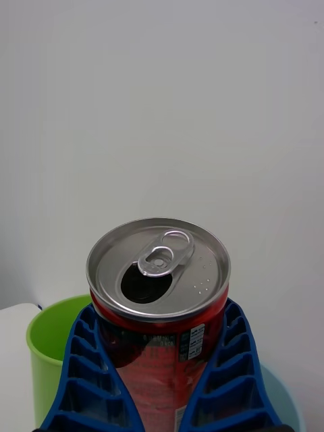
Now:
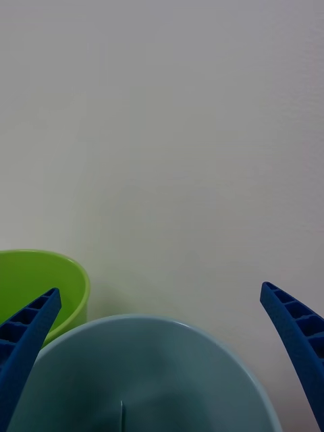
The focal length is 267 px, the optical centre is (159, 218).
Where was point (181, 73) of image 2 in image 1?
[215, 171]
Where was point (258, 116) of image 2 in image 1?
[270, 200]
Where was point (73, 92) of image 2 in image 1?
[136, 179]
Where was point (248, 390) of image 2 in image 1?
[276, 387]
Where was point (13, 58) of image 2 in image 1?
[90, 155]
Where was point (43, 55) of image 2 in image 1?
[114, 154]
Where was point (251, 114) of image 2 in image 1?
[265, 199]
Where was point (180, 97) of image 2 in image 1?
[215, 186]
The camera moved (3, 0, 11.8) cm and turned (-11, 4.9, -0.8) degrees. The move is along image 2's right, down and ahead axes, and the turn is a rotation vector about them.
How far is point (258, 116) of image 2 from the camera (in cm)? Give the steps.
Match in image 1: (270, 200)
Lens distortion: small
Without the rotation = (270, 200) rotated by (11, -4.9, 0.8) degrees = (248, 150)
Disparity in y = 150 - 116 = 34 px
Pixels from centre = 150 - 218 = -68 px
Depth = (focal length · move down - pixels from centre · move ahead) / disparity = (267 · 0 - (-68) · 11.8) / 34 = (0 - (-802.4)) / 34 = 802.4 / 34 = 23.6 cm
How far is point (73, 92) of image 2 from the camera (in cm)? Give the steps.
Match in image 1: (136, 179)
Lens distortion: small
Without the rotation = (136, 179) rotated by (11, -4.9, 0.8) degrees = (112, 123)
Disparity in x = 112 - 73 = 39 px
Pixels from centre = 112 - 159 = -47 px
Depth = (focal length · move right - pixels from centre · move ahead) / disparity = (267 · 3 - (-47) · 11.8) / 39 = (801 - (-554.6)) / 39 = 1355.6 / 39 = 34.8 cm
